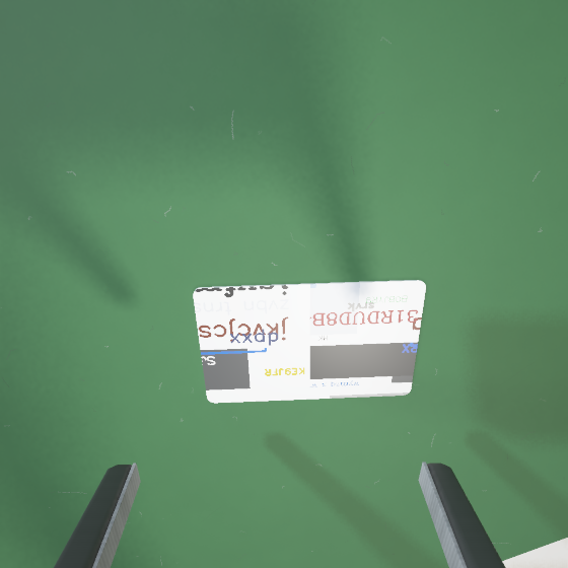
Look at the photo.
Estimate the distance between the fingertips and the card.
55mm.
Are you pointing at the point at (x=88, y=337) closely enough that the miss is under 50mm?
No.
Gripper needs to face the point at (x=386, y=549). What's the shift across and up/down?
Right: 58mm; down: 130mm.
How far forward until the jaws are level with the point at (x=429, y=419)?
55mm.
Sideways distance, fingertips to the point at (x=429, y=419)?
Right: 66mm.
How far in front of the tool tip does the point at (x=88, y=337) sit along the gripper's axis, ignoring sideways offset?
52mm.
